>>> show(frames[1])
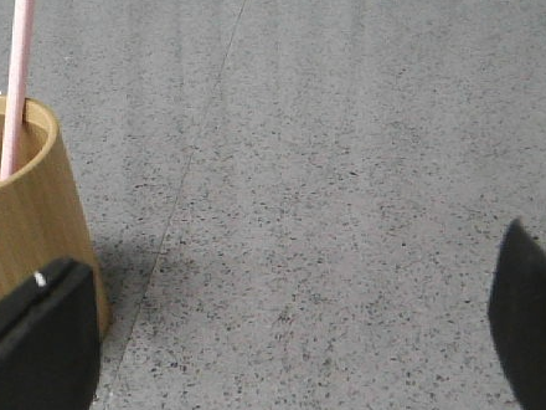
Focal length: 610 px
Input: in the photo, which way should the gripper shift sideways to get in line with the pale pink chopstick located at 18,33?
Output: left
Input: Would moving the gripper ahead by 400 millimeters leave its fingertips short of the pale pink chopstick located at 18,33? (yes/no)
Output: no
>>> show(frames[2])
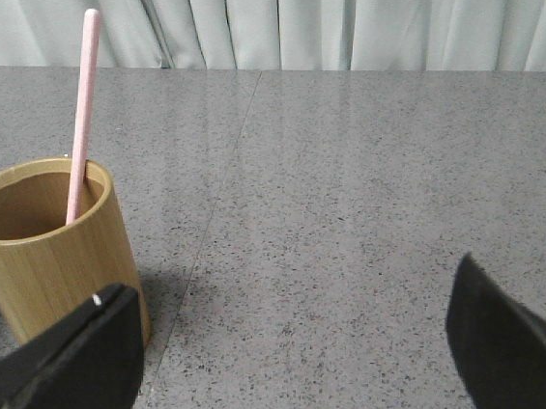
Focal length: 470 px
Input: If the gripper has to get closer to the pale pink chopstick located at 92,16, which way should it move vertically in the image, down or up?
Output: up
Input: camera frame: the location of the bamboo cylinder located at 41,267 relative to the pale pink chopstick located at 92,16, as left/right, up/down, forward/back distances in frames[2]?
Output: left: 24 millimeters / down: 131 millimeters / back: 7 millimeters
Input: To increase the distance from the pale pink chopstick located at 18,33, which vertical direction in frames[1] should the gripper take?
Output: down
